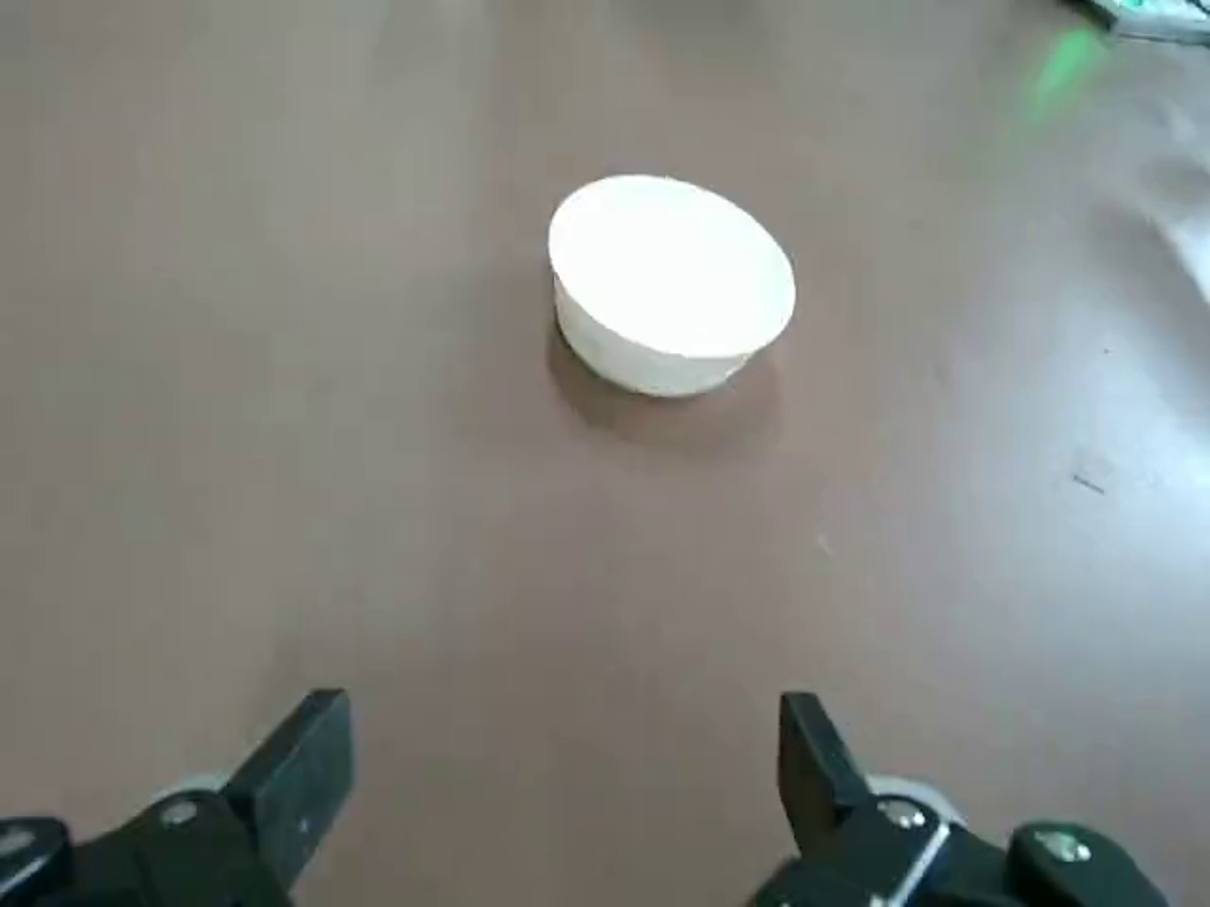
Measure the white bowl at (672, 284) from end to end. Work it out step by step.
Actual size: about 11.1 cm
Edge pixels: (672, 178), (672, 397)
Apparent size = 397 - 178 = 219 px
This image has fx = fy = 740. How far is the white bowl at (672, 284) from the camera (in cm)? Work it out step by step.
Distance from the camera = focal length * actual size / apparent size = 740 * 11.1 / 219 = 37.5 cm
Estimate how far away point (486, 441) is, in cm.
31.9
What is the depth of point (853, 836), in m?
0.092
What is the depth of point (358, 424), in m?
0.309
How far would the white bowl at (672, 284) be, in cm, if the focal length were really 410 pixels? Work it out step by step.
Distance from the camera = focal length * actual size / apparent size = 410 * 11.1 / 219 = 20.8 cm
